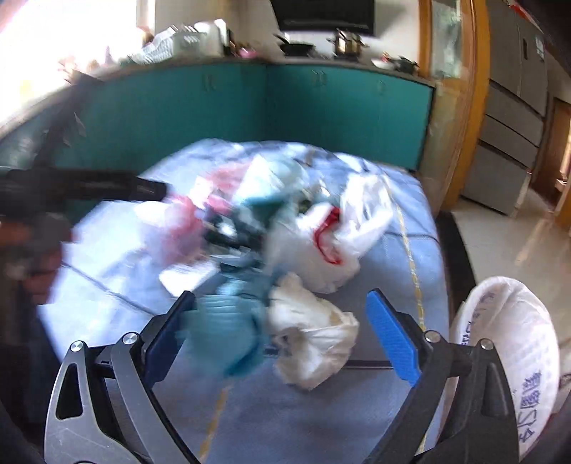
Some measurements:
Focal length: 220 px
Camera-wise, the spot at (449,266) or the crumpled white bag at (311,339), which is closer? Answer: the crumpled white bag at (311,339)
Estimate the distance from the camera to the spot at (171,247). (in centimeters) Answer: 19.2 cm
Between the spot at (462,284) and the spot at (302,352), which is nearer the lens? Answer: the spot at (302,352)
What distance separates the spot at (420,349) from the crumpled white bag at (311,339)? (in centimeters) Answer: 7.6 cm
